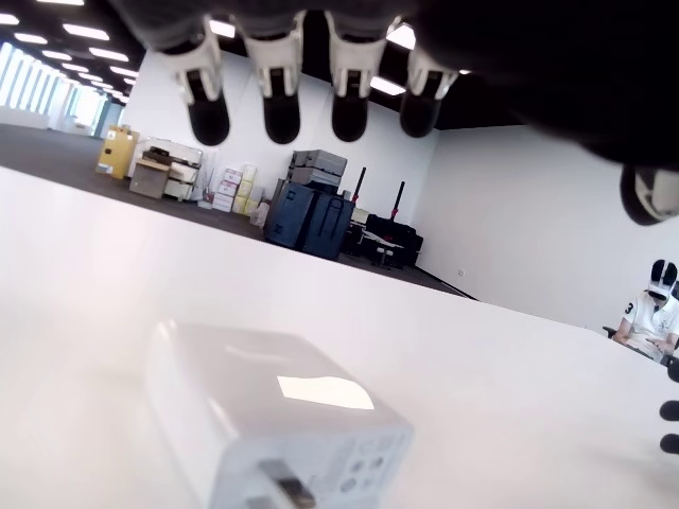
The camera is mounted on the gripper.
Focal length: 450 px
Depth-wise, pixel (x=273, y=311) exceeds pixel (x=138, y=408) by 16.3 cm.
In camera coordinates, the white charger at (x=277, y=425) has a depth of 8.9 cm.
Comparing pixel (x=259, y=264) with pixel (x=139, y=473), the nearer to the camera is pixel (x=139, y=473).
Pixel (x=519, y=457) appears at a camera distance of 17.7 cm.
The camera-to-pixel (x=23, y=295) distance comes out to 15.3 cm.
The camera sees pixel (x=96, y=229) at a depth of 31.8 cm.
